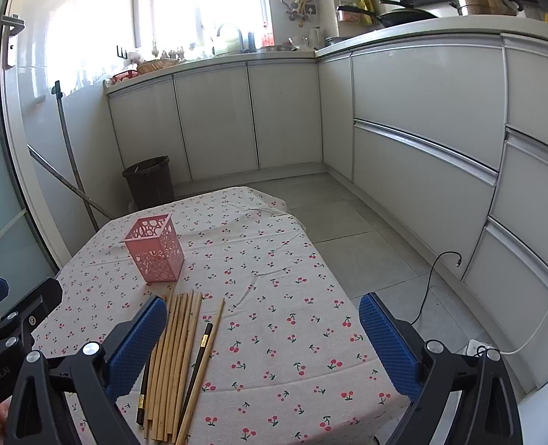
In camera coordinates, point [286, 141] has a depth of 136.8 cm.
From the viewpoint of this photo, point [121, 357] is 6.1 cm away.
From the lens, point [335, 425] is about 17.8 cm away.
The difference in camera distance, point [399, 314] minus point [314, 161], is -89.4 cm.
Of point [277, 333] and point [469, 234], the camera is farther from point [469, 234].
